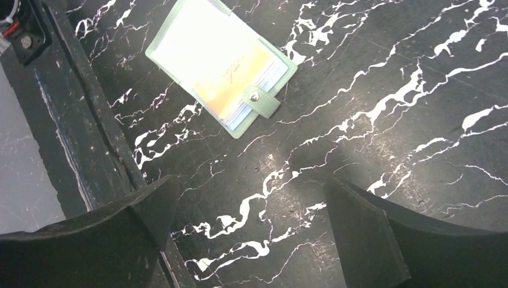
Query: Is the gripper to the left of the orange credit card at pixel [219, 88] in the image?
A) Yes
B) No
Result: B) No
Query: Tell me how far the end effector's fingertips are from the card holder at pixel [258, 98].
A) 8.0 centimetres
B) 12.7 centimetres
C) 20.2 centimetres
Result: B) 12.7 centimetres
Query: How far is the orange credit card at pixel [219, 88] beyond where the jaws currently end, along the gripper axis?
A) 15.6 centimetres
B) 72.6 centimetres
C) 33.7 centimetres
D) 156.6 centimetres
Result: A) 15.6 centimetres
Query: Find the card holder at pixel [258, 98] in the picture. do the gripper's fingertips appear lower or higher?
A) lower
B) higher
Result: A) lower
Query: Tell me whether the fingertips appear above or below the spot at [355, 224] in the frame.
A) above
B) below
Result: A) above
